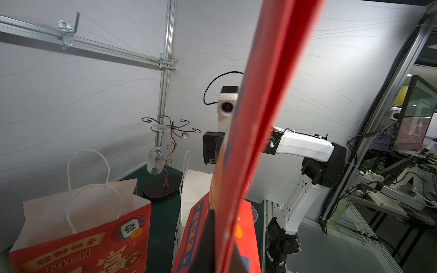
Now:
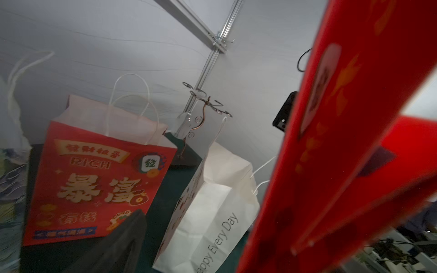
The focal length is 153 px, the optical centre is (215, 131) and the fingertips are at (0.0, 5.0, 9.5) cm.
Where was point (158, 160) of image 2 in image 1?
[136, 221]
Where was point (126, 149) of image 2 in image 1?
[100, 231]
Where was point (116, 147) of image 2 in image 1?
[89, 235]
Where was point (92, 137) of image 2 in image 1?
[60, 243]
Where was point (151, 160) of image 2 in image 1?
[130, 225]
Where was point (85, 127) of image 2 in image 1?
[48, 238]
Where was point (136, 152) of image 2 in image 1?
[111, 228]
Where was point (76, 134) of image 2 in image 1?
[41, 249]
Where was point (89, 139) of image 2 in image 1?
[58, 245]
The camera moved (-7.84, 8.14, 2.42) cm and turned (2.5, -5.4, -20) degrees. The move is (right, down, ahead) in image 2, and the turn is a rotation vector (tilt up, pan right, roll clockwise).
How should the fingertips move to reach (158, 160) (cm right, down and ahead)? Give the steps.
In image 1: (136, 221)
Lens distortion: small, but non-square pixels can throw off triangulation
Depth ≈ 33.3 cm
Right of the camera ≈ -12.5 cm
Down from the camera ≈ 5.8 cm
From the fingertips = (right, down, depth) - fingertips = (-12.5, 5.8, 33.3) - (0.0, 5.0, 9.5) = (-12.5, 0.8, 23.8) cm
If I closed now, would that point be between the fingertips? no
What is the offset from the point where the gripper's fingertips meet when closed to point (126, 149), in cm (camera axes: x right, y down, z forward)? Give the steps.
In image 1: (100, 231)
Lens distortion: small, but non-square pixels can throw off triangulation
Depth ≈ 28.8 cm
Right of the camera ≈ -16.8 cm
Down from the camera ≈ 3.1 cm
From the fingertips = (right, down, depth) - fingertips = (-16.8, 3.1, 28.8) - (0.0, 5.0, 9.5) = (-16.8, -1.9, 19.3) cm
If I closed now, would that point be between the fingertips? no
